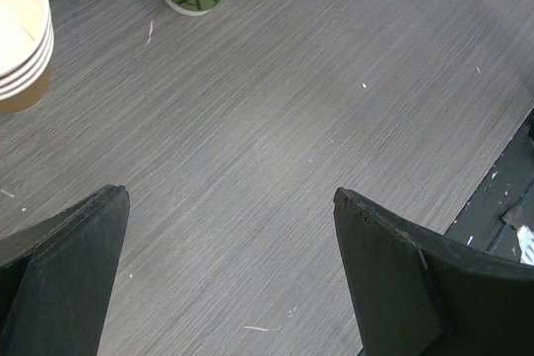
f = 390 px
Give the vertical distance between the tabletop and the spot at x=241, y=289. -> Relative to the tabletop, the height of the spot at x=241, y=289 is 0.0 inches.
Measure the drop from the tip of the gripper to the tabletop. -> The fingertips are 8.2 inches off the tabletop.
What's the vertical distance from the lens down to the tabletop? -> The lens's height over the tabletop is 13.8 inches.
